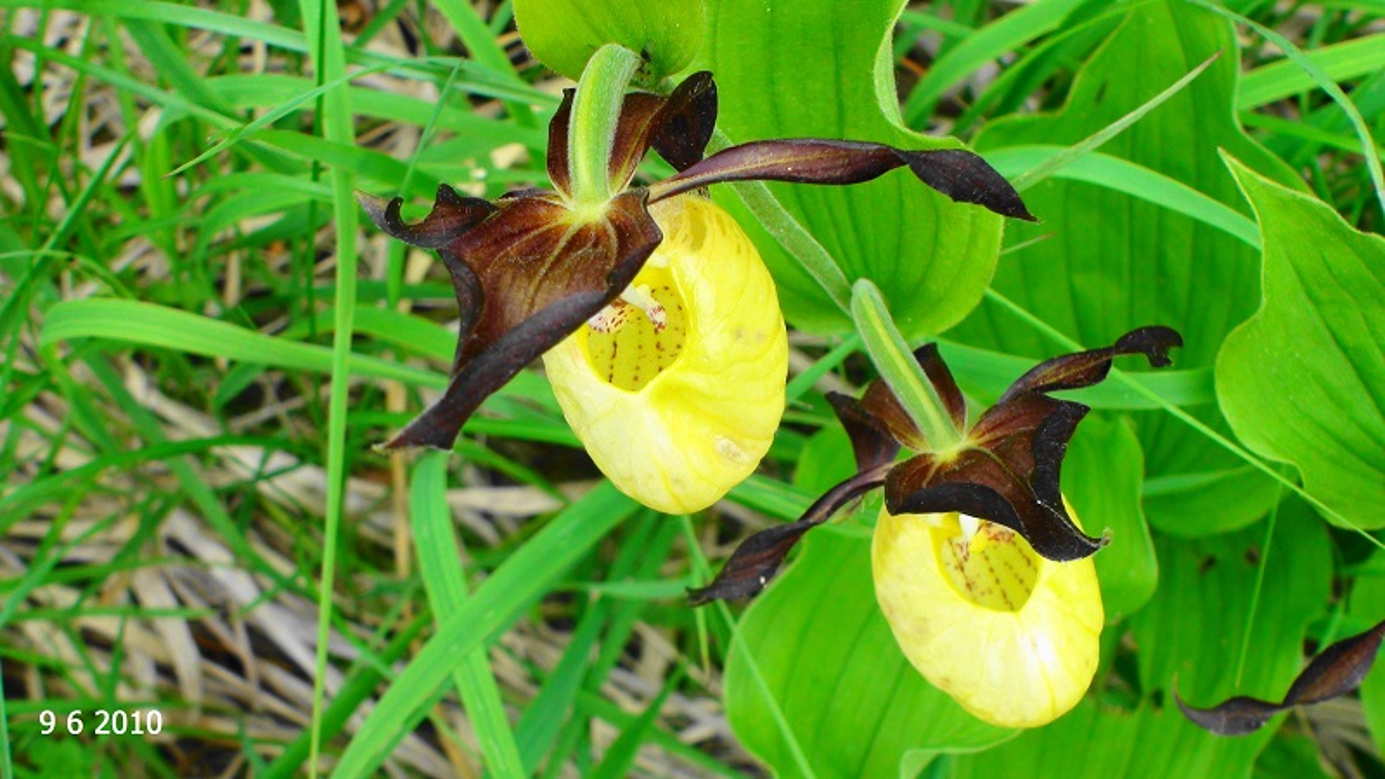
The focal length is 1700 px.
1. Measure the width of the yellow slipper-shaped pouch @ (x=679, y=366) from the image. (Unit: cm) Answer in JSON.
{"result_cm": 2.5}
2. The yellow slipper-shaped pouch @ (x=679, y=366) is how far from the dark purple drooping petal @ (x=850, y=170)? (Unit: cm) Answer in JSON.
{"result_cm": 3.1}
